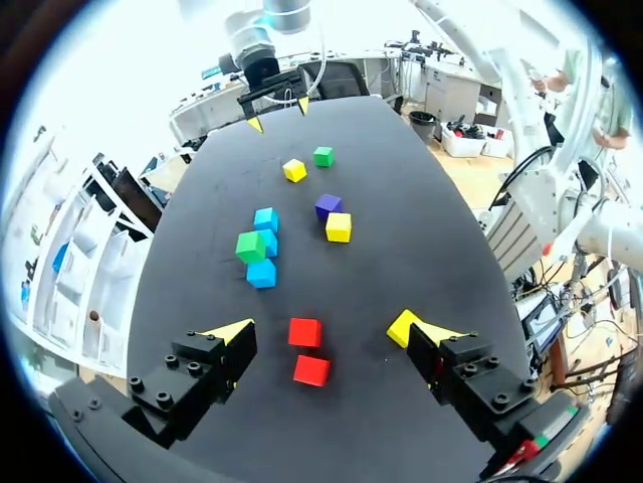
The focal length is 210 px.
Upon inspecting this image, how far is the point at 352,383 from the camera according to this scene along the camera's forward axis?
0.667 feet

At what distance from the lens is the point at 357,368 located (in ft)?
0.699

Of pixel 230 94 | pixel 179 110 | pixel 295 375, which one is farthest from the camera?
pixel 230 94

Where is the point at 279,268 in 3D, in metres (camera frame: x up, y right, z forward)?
(-0.032, -0.074, 0.298)

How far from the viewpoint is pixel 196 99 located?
5.784 ft

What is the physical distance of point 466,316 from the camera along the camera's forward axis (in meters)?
0.223

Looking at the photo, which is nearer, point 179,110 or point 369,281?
point 369,281

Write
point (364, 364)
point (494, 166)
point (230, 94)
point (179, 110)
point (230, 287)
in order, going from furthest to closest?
point (230, 94) → point (179, 110) → point (494, 166) → point (230, 287) → point (364, 364)

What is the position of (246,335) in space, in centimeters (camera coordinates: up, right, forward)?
(-4.3, -4.1, 9.0)

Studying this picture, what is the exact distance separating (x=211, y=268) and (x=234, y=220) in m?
0.101

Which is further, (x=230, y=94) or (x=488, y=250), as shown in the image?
(x=230, y=94)

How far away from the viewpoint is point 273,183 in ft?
1.336

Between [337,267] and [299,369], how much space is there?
0.474 feet

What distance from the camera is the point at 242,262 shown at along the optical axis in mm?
312

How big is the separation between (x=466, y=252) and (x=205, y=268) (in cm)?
42.2

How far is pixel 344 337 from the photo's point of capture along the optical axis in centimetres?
23.6

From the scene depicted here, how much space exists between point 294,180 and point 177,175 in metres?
1.159

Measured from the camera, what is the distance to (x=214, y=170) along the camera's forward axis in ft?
1.590

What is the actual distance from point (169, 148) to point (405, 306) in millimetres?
3074

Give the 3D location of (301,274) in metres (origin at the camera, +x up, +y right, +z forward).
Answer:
(-0.039, -0.040, 0.289)

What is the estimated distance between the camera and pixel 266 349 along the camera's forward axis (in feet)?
0.773

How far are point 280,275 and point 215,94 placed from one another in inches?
104.36

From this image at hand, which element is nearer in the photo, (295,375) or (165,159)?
(295,375)
